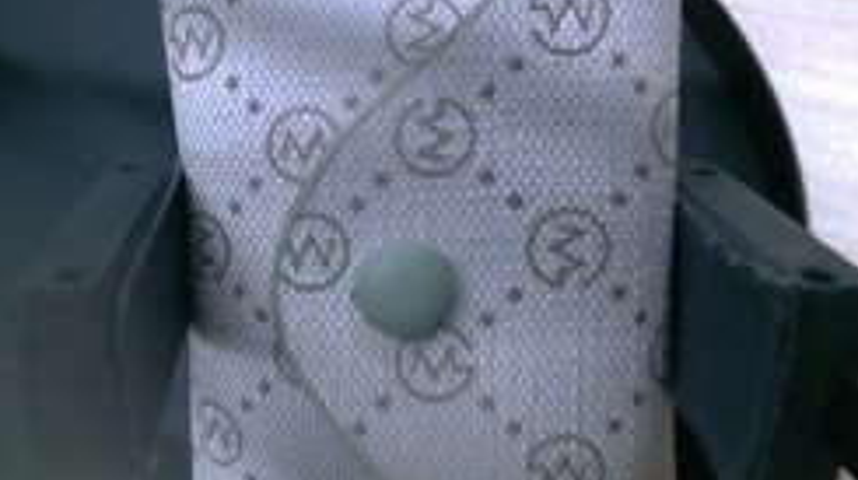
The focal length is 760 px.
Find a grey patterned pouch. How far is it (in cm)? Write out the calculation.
Location: (425, 61)
Edges: (194, 211), (670, 211)
Apparent span = 670 - 194 = 476 px
True span: about 5.2 cm
Depth = focal length * true span / apparent span = 760 * 5.2 / 476 = 8.3 cm
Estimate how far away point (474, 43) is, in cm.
7.7
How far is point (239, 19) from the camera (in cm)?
8.2
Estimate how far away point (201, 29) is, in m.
0.08
